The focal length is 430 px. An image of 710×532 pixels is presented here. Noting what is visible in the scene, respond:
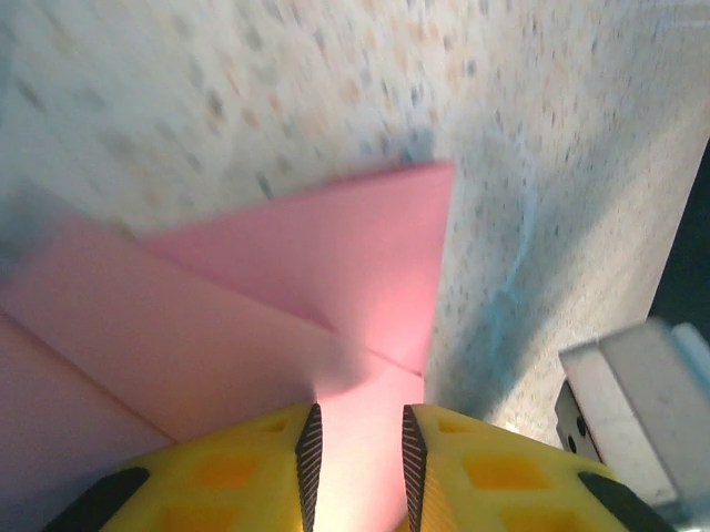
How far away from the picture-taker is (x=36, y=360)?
0.171ft

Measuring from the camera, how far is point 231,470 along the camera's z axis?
65mm

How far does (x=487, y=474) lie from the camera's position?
0.066 metres

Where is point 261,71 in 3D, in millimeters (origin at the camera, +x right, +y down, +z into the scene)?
(-13, -28, 62)

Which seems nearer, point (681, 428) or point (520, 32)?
point (681, 428)

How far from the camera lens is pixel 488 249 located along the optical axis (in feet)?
0.445

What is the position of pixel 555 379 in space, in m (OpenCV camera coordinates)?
(0.124, 0.071, 0.266)

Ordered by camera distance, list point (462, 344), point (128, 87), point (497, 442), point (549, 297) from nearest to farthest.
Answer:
1. point (128, 87)
2. point (497, 442)
3. point (462, 344)
4. point (549, 297)

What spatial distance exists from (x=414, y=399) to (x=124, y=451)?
0.273 ft

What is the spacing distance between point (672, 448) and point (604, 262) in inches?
8.13

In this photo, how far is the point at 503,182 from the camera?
5.03 inches

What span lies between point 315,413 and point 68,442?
0.137ft

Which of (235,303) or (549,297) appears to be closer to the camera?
(235,303)

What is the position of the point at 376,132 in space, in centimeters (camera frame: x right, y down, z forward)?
(0.4, -2.5, 8.3)

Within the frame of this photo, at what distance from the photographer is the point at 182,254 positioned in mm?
62

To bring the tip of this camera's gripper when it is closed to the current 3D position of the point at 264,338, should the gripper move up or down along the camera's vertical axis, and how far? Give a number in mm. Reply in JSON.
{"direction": "up", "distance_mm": 21}

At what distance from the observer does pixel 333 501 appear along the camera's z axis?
0.114 m

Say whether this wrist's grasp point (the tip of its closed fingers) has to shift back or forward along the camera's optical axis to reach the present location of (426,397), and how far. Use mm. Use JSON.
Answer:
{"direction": "forward", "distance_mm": 44}

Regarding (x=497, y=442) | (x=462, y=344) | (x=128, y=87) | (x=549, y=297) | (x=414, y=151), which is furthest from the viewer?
(x=549, y=297)

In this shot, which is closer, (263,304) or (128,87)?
(128,87)

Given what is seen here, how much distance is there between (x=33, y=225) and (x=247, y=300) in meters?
0.032

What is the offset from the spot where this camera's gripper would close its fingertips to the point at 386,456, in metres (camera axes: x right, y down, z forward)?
(0.008, 0.023, 0.035)

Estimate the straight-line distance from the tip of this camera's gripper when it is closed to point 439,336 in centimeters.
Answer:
4.6

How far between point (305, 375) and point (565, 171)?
13.1 centimetres

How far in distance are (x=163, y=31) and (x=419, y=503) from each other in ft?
0.259

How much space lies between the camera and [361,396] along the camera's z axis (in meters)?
0.106

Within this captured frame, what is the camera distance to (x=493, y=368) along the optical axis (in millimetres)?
175
